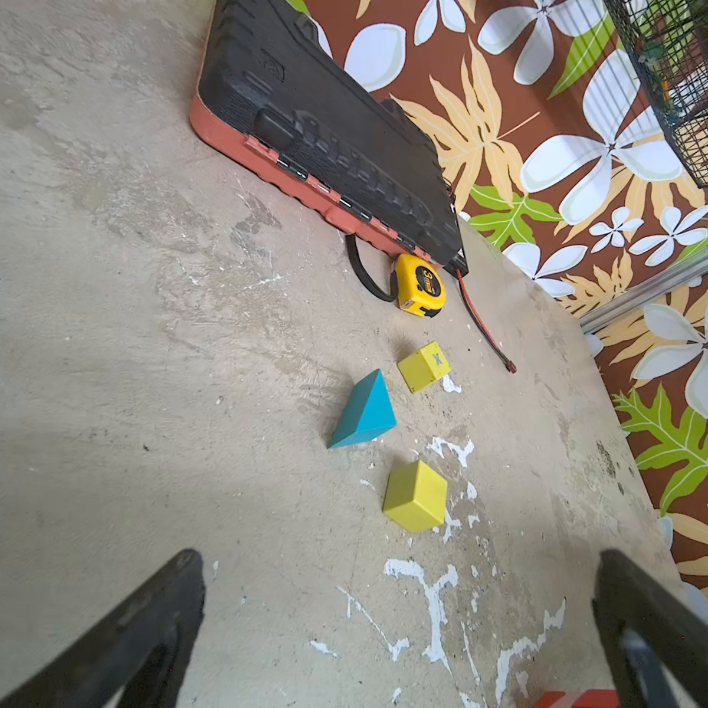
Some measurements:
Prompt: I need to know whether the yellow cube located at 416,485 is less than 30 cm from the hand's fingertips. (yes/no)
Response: Yes

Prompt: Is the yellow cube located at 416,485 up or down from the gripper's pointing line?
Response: Down

